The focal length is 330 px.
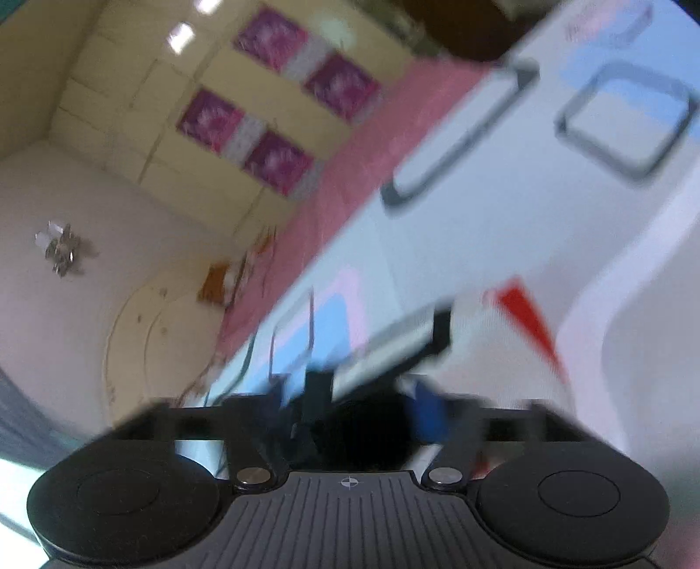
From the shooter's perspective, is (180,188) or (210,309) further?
(180,188)

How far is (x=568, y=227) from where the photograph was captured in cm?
16.3

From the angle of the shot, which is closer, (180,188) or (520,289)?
(520,289)

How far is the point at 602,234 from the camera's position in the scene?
141mm

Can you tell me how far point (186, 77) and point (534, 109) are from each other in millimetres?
2391

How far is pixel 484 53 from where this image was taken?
189.5 centimetres

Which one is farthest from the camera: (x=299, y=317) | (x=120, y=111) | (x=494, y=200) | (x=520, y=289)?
(x=120, y=111)

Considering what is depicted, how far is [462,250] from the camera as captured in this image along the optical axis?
234 mm

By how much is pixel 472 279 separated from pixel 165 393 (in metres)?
1.507

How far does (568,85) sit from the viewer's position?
194mm

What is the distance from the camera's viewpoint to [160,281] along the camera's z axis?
1.716m

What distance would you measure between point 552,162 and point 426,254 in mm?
131

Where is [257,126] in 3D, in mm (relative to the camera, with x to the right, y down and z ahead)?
(-669, -1250, 2001)

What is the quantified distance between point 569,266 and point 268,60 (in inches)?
92.20

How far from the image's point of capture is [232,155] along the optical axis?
2102 mm

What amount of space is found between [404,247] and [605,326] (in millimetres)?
200

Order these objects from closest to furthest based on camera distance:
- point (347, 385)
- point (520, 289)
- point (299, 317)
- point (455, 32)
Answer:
point (520, 289)
point (347, 385)
point (299, 317)
point (455, 32)

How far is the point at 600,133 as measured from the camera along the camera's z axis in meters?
0.156

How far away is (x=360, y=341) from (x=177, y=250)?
2136 mm

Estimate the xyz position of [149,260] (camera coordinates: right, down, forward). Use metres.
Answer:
(-1.280, -0.272, 1.778)

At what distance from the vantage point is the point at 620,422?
0.098m

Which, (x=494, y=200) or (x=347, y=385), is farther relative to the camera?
(x=347, y=385)

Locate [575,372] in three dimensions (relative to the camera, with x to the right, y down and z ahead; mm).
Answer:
(107, 33, 127)
